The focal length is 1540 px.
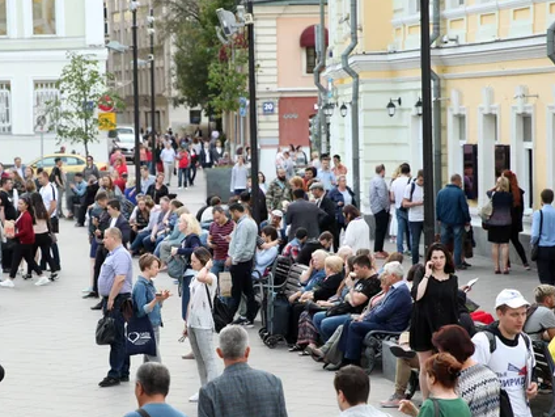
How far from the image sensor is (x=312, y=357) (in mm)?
17762

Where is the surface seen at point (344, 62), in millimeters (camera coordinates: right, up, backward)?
(1556, 3368, -35471)

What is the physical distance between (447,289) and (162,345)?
23.8 feet

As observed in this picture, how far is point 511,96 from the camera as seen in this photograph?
27548 millimetres

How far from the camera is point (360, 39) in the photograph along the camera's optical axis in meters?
35.4

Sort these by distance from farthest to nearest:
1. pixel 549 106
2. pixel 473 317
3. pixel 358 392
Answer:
pixel 549 106
pixel 473 317
pixel 358 392

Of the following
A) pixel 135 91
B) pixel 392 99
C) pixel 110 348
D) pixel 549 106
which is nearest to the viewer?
pixel 110 348

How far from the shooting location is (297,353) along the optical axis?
18361mm

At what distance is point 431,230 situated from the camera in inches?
656

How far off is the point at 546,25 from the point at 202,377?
12.7m

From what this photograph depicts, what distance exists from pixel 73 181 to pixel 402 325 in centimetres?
2959

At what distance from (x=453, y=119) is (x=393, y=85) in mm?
3601

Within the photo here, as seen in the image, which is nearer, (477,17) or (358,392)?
(358,392)

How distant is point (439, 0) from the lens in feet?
102

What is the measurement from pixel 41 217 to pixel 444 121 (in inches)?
360

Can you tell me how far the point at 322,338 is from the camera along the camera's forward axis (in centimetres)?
1757

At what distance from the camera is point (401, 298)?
15.6 meters

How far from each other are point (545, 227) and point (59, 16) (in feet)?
138

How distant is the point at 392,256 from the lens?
1600cm

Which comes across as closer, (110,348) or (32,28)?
(110,348)

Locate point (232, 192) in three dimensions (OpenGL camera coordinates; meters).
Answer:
(-1.15, 0.42, -39.21)

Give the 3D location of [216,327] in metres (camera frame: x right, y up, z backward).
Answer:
(-0.80, -1.56, -20.27)

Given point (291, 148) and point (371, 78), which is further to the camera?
point (291, 148)
